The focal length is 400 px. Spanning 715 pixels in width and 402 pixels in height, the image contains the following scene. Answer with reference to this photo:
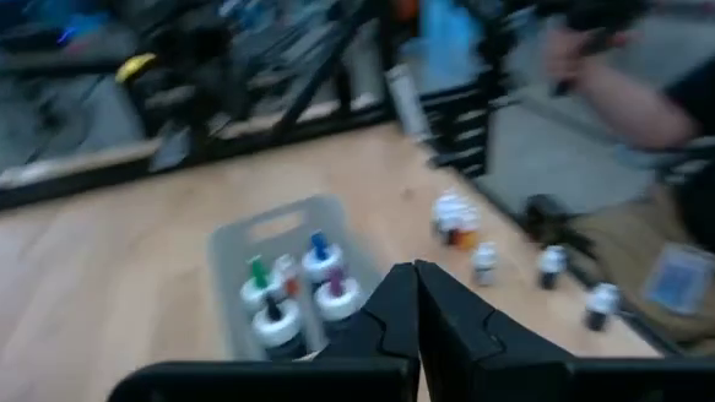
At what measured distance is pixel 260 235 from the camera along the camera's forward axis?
0.43m

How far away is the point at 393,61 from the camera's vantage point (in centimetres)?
72.4

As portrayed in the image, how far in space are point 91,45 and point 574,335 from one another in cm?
123.2

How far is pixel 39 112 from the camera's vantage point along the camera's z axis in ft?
8.90

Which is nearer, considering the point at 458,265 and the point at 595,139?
the point at 458,265

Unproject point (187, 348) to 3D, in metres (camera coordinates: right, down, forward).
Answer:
(-0.163, 0.142, 0.385)

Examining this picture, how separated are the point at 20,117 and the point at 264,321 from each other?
328.3cm

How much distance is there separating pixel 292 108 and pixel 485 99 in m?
0.40

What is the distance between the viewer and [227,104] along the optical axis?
482 millimetres

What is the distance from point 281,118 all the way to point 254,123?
7.7cm

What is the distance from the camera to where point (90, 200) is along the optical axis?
0.65 metres

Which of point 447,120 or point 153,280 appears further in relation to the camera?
point 447,120

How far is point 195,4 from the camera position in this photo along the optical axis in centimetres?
50.9

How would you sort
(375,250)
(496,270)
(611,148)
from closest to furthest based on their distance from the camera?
1. (496,270)
2. (375,250)
3. (611,148)

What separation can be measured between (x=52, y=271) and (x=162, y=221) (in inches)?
5.45

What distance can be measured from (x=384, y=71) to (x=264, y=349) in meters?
0.58

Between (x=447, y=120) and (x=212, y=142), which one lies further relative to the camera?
(x=447, y=120)

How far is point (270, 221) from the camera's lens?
1.407 ft

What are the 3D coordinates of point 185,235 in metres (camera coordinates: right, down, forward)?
(-0.230, 0.047, 0.543)

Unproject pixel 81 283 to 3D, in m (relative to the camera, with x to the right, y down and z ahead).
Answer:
(-0.329, 0.099, 0.484)

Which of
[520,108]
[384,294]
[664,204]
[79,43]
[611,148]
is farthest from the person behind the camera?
[520,108]

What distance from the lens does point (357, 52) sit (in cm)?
74.1

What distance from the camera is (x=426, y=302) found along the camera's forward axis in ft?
0.28
